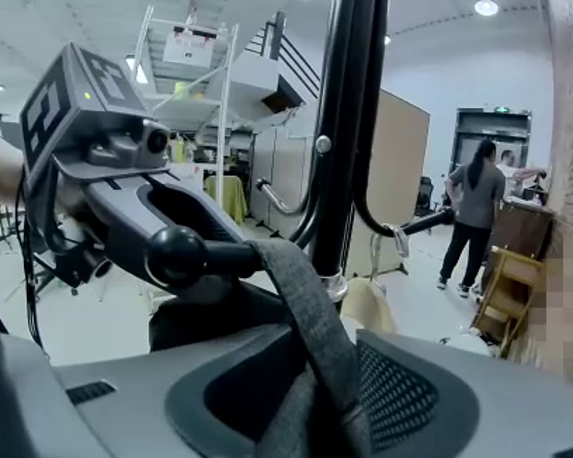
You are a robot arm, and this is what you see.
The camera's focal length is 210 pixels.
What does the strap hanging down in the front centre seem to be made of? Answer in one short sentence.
It seems to be made of woven fabric.
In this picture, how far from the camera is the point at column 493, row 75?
2.44 metres
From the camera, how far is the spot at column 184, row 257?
0.08 metres
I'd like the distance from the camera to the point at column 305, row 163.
2.25 metres
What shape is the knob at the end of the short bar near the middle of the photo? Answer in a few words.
Round, like a ball
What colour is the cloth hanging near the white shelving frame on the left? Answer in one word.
Green
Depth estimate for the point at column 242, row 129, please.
3.86 metres
